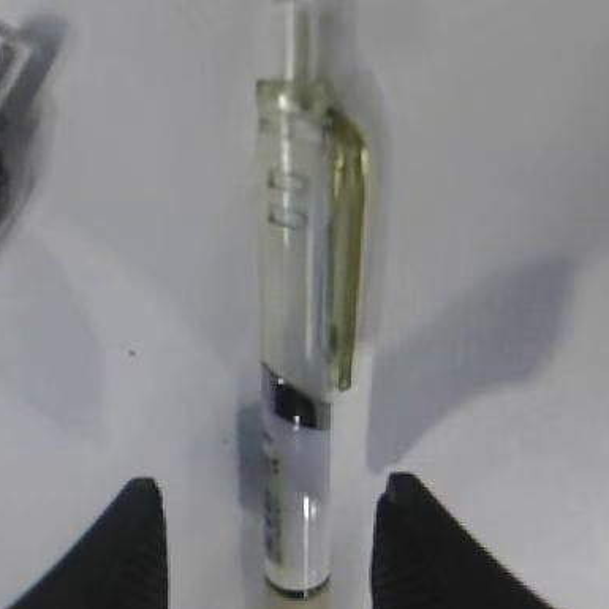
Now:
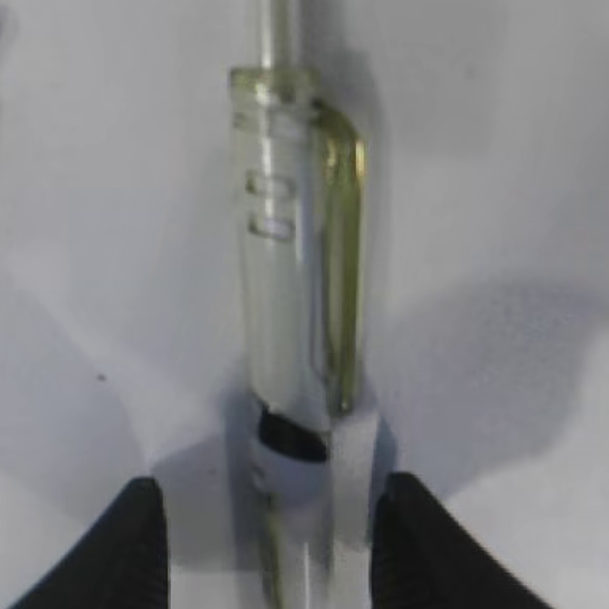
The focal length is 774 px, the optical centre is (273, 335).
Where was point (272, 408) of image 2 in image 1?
[282, 380]
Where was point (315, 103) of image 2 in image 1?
[329, 112]
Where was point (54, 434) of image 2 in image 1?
[86, 400]
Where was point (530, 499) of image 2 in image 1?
[509, 474]
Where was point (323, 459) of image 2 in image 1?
[324, 427]
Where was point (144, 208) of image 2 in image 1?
[177, 199]
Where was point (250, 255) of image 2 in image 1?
[268, 242]
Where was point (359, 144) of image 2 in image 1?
[364, 149]
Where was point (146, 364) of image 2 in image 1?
[171, 339]
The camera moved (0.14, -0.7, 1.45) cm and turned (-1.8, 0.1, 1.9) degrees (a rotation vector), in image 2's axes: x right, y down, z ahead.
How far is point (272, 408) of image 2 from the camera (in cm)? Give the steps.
Match in image 1: (282, 380)
Lens distortion: small
Without the rotation = (282, 380) rotated by (1.8, -0.1, -1.9) degrees = (282, 355)
Shift in y = 355 - 408 = -53 px
Pixels from centre = 355 - 335 = 20 px
Depth = (focal length * move down - pixels from centre * move ahead) / shift = (774 * (-0.7) - 20 * 1.45) / (-53) = (-541.8 - 29) / (-53) = -570.8 / (-53) = 10.8 cm
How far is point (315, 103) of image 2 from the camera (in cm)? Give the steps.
Match in image 1: (329, 112)
Lens distortion: small
Without the rotation = (329, 112) rotated by (1.8, -0.1, -1.9) degrees = (320, 84)
Shift in y = 84 - 103 = -19 px
Pixels from centre = 84 - 335 = -251 px
Depth = (focal length * move down - pixels from centre * move ahead) / shift = (774 * (-0.7) - (-251) * 1.45) / (-19) = (-541.8 - (-363.95)) / (-19) = -177.85 / (-19) = 9.4 cm
